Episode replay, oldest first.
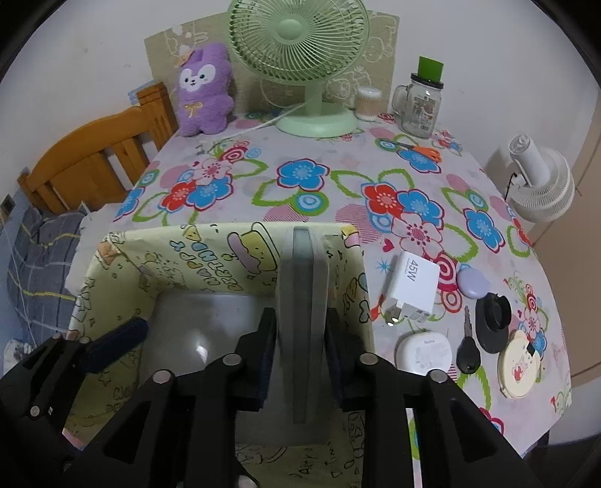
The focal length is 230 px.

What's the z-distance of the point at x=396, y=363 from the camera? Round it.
About 18 centimeters.
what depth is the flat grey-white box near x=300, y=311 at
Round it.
About 10 centimeters.
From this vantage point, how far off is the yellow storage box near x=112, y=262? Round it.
About 14 centimeters.
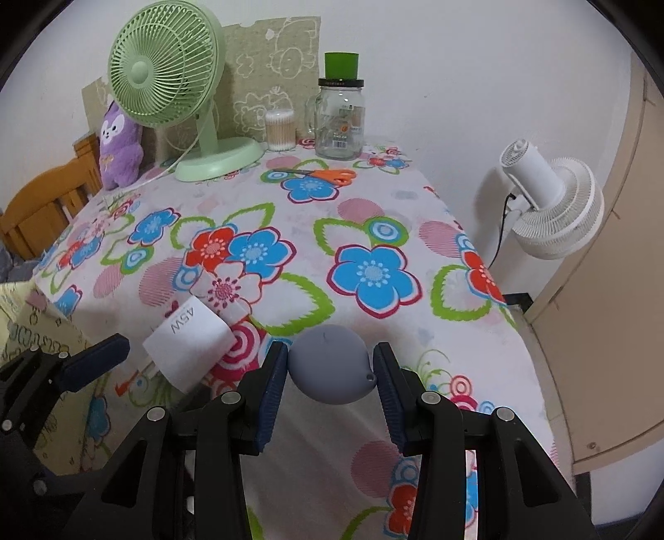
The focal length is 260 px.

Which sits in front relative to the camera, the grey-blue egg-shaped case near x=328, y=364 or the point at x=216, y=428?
The point at x=216, y=428.
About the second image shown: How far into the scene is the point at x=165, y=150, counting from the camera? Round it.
About 45 centimeters.
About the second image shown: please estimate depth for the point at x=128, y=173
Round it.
About 37 centimeters.
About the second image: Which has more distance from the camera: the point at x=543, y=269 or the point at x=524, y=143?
The point at x=543, y=269.
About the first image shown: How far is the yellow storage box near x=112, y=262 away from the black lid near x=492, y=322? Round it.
About 37 centimeters.
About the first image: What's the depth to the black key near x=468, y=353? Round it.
About 17 centimeters.
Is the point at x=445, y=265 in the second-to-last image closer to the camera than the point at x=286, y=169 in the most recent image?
Yes.
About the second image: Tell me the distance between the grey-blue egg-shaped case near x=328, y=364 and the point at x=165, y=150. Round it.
About 62 centimeters.
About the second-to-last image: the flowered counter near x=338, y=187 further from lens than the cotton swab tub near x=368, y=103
No.
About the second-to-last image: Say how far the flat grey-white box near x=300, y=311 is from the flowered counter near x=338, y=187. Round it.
About 24 centimeters.
